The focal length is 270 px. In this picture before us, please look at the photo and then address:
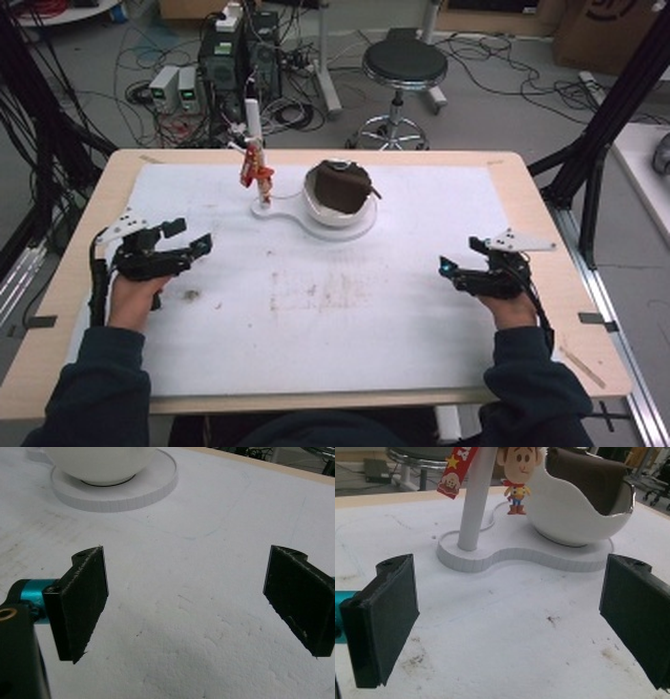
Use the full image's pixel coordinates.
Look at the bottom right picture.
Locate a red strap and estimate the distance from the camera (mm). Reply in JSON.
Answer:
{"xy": [461, 458], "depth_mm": 205}

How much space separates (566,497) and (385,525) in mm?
200

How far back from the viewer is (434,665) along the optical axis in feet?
0.57

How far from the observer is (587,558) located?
323mm

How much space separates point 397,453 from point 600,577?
3.448 ft

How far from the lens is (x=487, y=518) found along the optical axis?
347 mm

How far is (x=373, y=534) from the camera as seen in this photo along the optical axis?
0.28 metres

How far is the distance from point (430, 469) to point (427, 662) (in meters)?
1.09

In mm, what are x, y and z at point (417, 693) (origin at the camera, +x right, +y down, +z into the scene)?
(-50, 71, 155)

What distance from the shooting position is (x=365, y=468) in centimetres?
195.4

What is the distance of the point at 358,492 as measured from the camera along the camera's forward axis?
1.72 metres

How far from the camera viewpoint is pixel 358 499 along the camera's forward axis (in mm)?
331

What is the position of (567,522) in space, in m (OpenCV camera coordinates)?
(0.069, -0.054, 0.288)

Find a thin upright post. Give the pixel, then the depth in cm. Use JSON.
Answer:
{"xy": [479, 489], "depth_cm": 23.8}

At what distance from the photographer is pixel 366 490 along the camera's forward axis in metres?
1.78

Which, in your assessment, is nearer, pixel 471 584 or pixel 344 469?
pixel 471 584

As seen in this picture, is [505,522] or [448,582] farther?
[505,522]

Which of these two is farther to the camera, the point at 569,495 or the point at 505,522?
the point at 505,522
